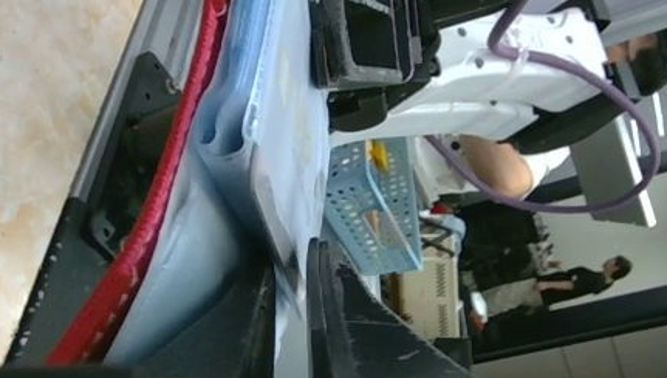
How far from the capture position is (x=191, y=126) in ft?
0.371

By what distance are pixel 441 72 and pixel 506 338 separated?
4177mm

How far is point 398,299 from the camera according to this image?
10.394 ft

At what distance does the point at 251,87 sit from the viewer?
0.115 meters

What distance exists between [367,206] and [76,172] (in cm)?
46.7

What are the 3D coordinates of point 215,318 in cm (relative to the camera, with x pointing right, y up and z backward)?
(-1.8, -2.0, -10.1)

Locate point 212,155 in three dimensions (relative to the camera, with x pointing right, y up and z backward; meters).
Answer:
(-0.020, 0.006, -0.111)

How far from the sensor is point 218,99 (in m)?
0.114

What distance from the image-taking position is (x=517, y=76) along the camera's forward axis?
1.460 ft

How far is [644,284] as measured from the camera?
171.06 inches

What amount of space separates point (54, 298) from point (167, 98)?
0.223m

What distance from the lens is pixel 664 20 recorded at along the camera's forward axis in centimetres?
76.7

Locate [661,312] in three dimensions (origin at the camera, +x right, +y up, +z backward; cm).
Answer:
(197.0, -73.8, -412.9)

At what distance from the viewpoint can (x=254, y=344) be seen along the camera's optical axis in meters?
0.092

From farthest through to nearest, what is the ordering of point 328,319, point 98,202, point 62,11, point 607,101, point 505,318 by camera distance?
point 505,318 > point 607,101 > point 62,11 > point 98,202 > point 328,319

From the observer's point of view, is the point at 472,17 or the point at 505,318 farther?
the point at 505,318

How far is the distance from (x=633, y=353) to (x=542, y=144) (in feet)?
13.557

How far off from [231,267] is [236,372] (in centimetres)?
4.3

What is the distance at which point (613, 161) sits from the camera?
1.010m

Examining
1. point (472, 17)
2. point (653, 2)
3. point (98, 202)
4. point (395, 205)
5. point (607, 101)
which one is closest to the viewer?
point (472, 17)

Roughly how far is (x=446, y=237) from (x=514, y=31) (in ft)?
9.142

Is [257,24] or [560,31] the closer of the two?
[257,24]
